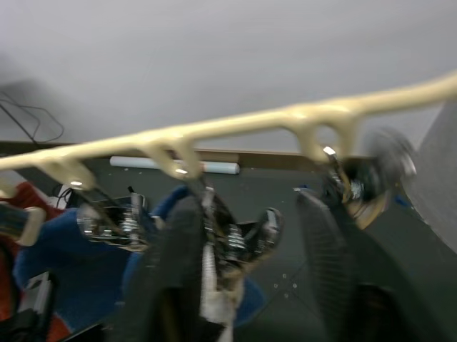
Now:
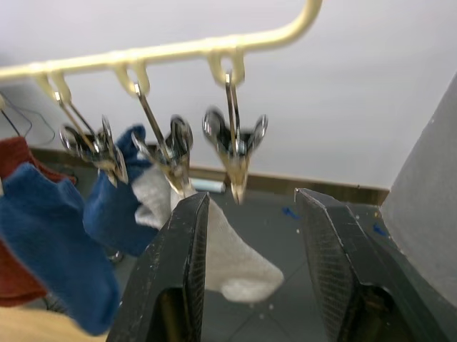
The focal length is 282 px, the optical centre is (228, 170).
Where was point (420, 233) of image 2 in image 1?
[445, 203]
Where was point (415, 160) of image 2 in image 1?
[439, 127]
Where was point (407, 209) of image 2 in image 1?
[430, 179]
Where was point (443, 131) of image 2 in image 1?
out of view
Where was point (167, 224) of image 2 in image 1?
on the gripper
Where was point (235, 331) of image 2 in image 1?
[262, 312]
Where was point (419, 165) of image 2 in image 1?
[444, 133]
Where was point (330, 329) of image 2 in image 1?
on the gripper
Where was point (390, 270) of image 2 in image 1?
on the gripper
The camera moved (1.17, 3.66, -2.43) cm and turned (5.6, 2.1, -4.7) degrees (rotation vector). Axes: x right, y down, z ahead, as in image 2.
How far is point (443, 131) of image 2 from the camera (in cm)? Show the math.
Same point in image 1: out of view, so can't triangulate
Estimated depth ≈ 77.3 cm
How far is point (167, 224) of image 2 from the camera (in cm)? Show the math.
Same point in image 1: it moves with the camera, so can't triangulate
Estimated depth ≈ 7.9 cm
